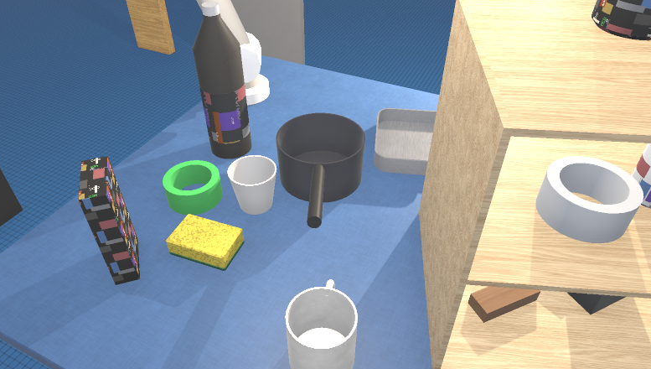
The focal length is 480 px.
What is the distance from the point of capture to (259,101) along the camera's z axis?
1.18m

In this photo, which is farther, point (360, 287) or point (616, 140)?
point (360, 287)

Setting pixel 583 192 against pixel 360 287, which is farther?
pixel 360 287

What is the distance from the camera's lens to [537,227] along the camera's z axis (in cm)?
57.9

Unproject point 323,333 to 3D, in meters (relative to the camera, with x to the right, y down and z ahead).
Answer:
(-0.003, 0.214, 0.693)

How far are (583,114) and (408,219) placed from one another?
0.49m

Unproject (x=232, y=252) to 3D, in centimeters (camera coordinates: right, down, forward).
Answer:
(-15.4, 11.2, 79.3)

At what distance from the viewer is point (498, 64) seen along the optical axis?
18.85 inches

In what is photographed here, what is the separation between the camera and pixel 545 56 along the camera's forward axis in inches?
19.42

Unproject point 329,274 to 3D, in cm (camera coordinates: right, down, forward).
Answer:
(0.6, 14.6, 78.0)

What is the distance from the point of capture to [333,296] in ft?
2.12

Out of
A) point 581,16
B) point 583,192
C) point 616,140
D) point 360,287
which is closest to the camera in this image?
point 616,140

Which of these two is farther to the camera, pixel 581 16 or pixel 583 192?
pixel 583 192

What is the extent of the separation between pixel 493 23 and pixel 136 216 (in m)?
0.68

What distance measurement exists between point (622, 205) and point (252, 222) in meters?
0.57

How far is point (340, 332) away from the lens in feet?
2.27

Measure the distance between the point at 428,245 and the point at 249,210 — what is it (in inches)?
12.95

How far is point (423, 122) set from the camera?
1116mm

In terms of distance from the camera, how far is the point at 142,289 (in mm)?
755

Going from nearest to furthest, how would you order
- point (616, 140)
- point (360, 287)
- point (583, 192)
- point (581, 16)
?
1. point (616, 140)
2. point (581, 16)
3. point (583, 192)
4. point (360, 287)

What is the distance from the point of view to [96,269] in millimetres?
786

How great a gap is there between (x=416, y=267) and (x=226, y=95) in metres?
0.47

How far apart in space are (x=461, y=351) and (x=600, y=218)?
0.26 m
